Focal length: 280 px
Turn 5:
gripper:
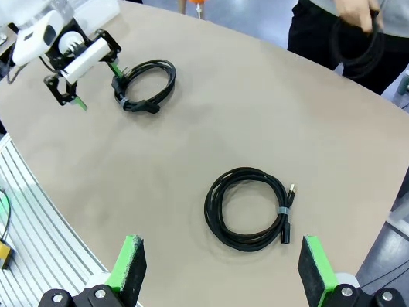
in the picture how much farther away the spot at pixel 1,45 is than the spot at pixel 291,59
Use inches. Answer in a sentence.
The depth offset of the spot at pixel 1,45 relative to the spot at pixel 291,59 is 30.5 inches.
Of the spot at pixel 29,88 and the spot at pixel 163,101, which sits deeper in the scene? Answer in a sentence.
Ranking the spot at pixel 29,88 and the spot at pixel 163,101 by depth, the farther comes out as the spot at pixel 29,88.
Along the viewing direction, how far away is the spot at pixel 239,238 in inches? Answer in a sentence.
The spot at pixel 239,238 has a depth from the camera of 16.2 inches.
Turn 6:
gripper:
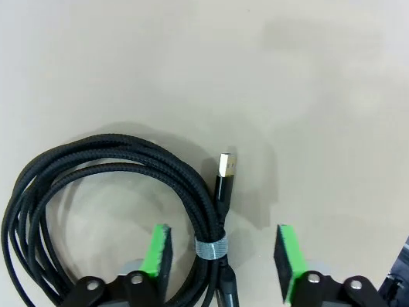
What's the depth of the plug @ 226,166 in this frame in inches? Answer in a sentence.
The range from the camera to the plug @ 226,166 is 6.0 inches.
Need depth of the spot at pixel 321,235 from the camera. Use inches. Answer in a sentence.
The picture puts the spot at pixel 321,235 at a depth of 6.7 inches.
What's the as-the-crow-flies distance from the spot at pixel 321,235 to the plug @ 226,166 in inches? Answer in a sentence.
The vector from the spot at pixel 321,235 to the plug @ 226,166 has a length of 3.3 inches.
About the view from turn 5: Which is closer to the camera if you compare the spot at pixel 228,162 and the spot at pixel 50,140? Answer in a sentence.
Of the spot at pixel 228,162 and the spot at pixel 50,140, the camera is closer to the spot at pixel 228,162.
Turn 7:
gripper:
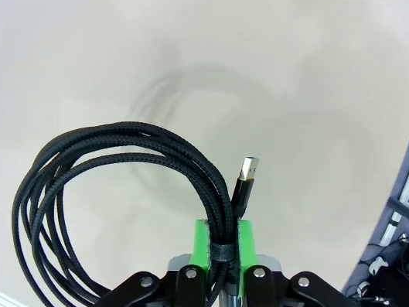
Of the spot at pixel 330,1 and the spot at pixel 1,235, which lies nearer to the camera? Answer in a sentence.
Checking the spot at pixel 330,1 against the spot at pixel 1,235, the one with less depth is the spot at pixel 330,1.
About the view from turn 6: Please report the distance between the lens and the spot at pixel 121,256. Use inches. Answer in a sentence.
The distance from the camera to the spot at pixel 121,256 comes out to 6.5 inches.
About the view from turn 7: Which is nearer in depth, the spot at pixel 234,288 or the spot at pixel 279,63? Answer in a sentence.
Of the two, the spot at pixel 234,288 and the spot at pixel 279,63, the one nearest the camera is the spot at pixel 234,288.
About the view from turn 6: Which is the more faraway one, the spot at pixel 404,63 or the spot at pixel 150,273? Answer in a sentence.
Between the spot at pixel 150,273 and the spot at pixel 404,63, the one that lies farther from the camera is the spot at pixel 404,63.
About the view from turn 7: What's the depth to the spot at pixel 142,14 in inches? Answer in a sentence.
From the lens, the spot at pixel 142,14 is about 9.3 inches away.
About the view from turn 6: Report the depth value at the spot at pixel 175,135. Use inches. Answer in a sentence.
From the lens, the spot at pixel 175,135 is about 6.2 inches away.
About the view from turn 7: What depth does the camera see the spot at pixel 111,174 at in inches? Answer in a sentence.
Seen from the camera, the spot at pixel 111,174 lies at a depth of 10.4 inches.
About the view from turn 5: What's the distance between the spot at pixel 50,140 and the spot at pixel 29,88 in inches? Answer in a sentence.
Taking depth into account, the spot at pixel 50,140 and the spot at pixel 29,88 are 11.5 inches apart.
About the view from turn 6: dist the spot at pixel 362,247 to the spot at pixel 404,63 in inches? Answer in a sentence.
From the spot at pixel 362,247 to the spot at pixel 404,63 it is 5.6 inches.
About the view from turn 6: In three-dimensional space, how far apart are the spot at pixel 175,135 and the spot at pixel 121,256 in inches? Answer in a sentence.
The distance of the spot at pixel 175,135 from the spot at pixel 121,256 is about 3.3 inches.
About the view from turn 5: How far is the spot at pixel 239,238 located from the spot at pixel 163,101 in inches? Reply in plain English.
Straight-line distance, the spot at pixel 239,238 to the spot at pixel 163,101: 13.4 inches.
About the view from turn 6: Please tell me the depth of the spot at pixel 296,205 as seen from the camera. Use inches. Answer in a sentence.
The distance from the camera to the spot at pixel 296,205 comes out to 6.6 inches.
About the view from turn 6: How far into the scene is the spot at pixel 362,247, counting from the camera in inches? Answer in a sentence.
The spot at pixel 362,247 sits 6.9 inches from the camera.
